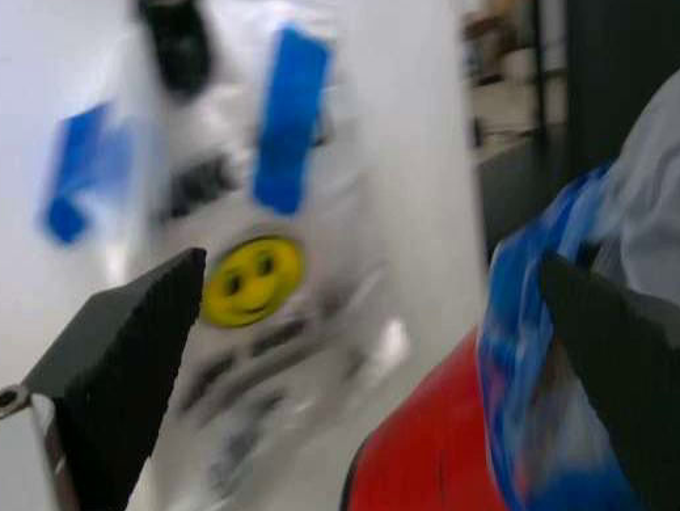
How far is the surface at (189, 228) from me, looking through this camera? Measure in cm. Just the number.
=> 39.6
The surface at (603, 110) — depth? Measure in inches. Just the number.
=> 28.1
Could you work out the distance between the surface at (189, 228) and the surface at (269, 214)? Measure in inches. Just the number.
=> 3.0
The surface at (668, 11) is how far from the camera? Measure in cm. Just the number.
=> 64.4
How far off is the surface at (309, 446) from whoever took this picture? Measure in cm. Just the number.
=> 51.0
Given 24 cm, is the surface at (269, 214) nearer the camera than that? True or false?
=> false
